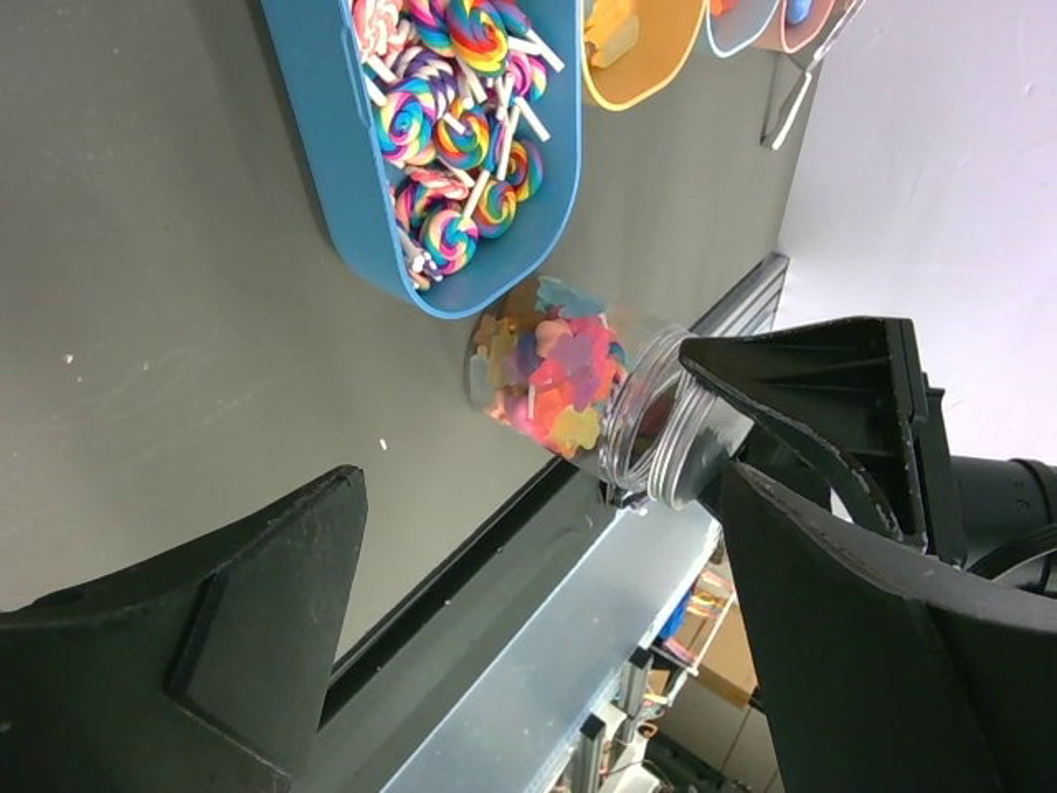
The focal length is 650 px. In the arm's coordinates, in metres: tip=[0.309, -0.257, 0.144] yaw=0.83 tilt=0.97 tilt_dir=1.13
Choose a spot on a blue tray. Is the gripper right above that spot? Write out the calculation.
Blue tray: at (314, 37)
Going straight down, the gripper lands at: (226, 322)
Offset right in the picture ≈ 0.031 m
Offset up in the picture ≈ 0.082 m
Picture right, in the arm's axes = (cos(yaw), sin(yaw)) = (cos(0.83), sin(0.83)) = (0.675, 0.738)
Picture up, in the arm's axes = (-sin(yaw), cos(yaw)) = (-0.738, 0.675)
Move = offset right · picture right + offset up · picture up = 0.031 · (0.675, 0.738) + 0.082 · (-0.738, 0.675) = (-0.040, 0.078) m
Target = tip + move = (0.309, -0.257) + (-0.040, 0.078) = (0.269, -0.179) m
Distance to move = √((-0.040)² + 0.078²) = 0.088 m
Lined up (within 0.02 m)? 0.088 ≥ 0.02, so no
